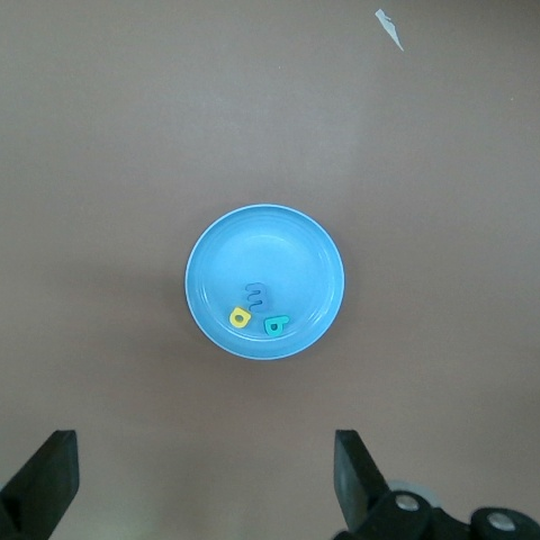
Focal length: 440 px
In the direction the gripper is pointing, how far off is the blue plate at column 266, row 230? approx. 0.392m
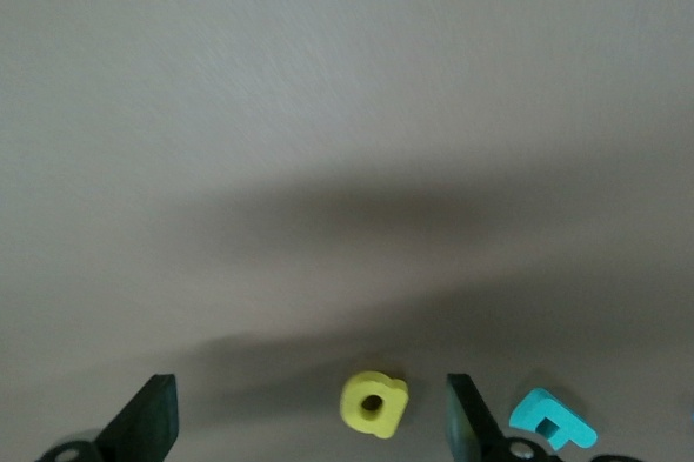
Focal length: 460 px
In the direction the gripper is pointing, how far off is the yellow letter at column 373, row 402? approx. 0.031m
